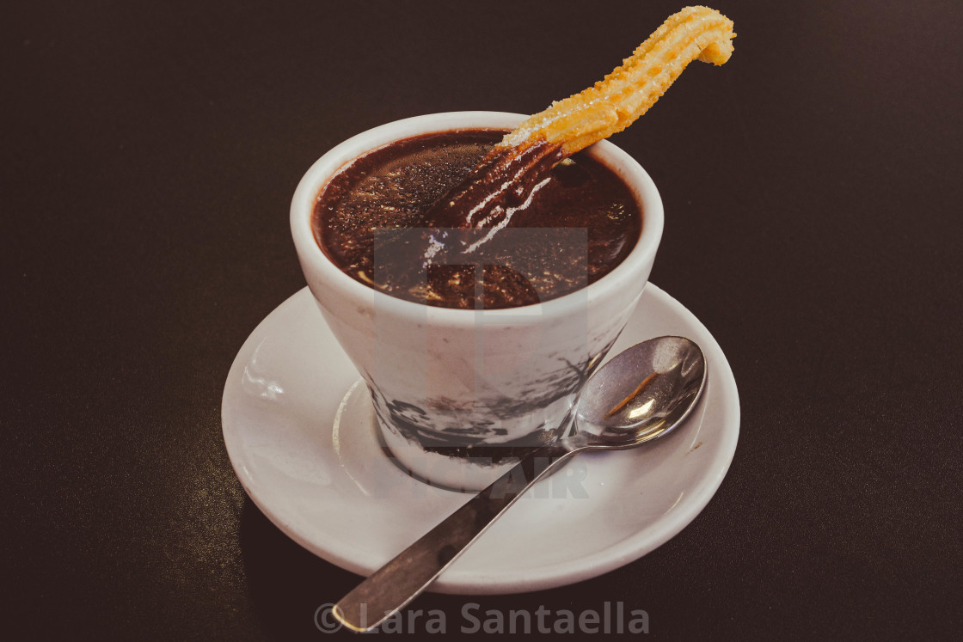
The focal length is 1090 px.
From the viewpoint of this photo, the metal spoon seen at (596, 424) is 30.9 cm away.
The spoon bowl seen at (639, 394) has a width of 2.6 cm.
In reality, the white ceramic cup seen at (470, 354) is 9.3 cm wide.
